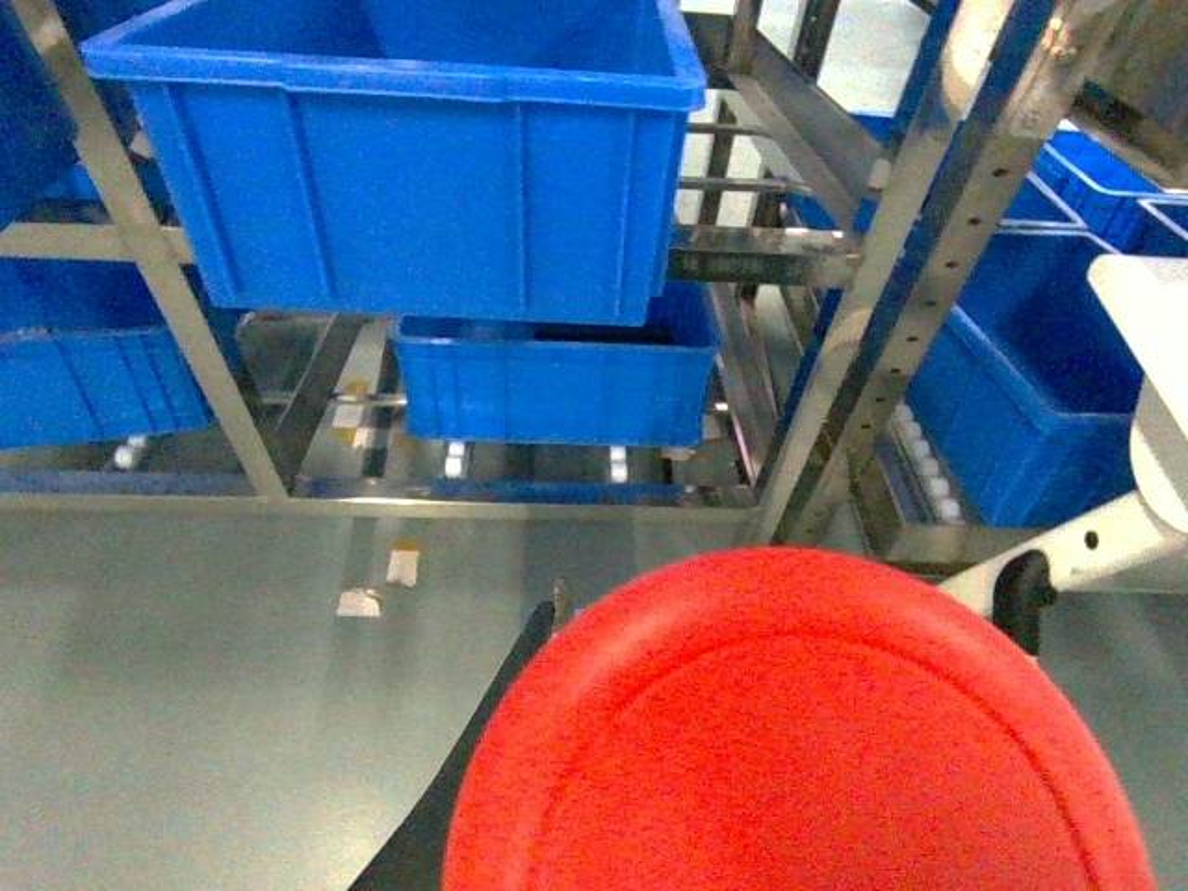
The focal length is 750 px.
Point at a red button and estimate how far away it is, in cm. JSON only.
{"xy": [799, 734], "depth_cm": 8.7}
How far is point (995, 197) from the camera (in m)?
0.675
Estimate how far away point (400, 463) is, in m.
1.360
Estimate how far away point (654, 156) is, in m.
0.463
